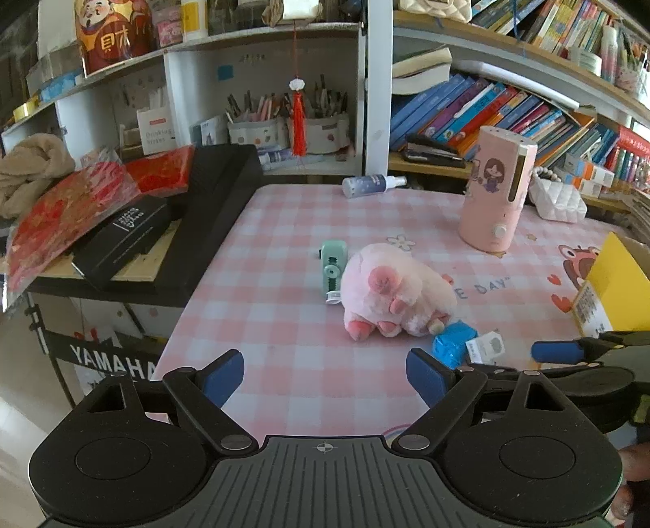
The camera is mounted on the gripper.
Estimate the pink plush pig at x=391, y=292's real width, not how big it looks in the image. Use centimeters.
10.1
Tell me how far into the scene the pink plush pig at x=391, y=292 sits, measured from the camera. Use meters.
0.233
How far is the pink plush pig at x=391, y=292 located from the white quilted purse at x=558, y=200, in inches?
18.7
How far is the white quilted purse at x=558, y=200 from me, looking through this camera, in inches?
17.4
